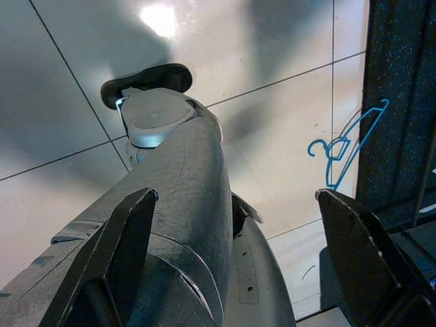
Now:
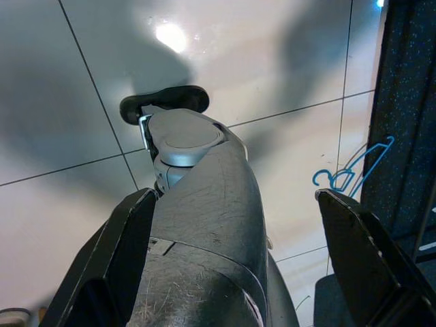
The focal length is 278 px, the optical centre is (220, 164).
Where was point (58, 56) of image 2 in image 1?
[29, 44]
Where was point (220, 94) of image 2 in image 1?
[203, 70]
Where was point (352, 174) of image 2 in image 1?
[348, 141]
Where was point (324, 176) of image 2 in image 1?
[319, 146]
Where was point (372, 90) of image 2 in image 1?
[363, 52]
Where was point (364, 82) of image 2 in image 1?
[353, 44]
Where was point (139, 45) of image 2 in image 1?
[112, 26]
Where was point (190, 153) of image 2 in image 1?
[157, 133]
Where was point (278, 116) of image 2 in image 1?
[266, 88]
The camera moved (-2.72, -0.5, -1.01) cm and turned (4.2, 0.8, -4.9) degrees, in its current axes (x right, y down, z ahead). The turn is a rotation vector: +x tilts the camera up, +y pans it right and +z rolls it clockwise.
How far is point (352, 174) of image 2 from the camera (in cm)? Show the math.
Same point in image 1: (348, 141)
Lens distortion: small
Corrected for the turn = (348, 141) rotated by (-4.2, -0.8, 4.9) degrees = (344, 172)
Shift in x = 344 - 352 = -8 px, too small to triangulate
Depth: about 75.8 cm
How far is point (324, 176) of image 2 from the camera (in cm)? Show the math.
Same point in image 1: (319, 146)
Lens distortion: small
Corrected for the turn = (319, 146) rotated by (-4.2, -0.8, 4.9) degrees = (315, 175)
Shift in x = 315 - 324 = -9 px, too small to triangulate
Depth: about 74.6 cm
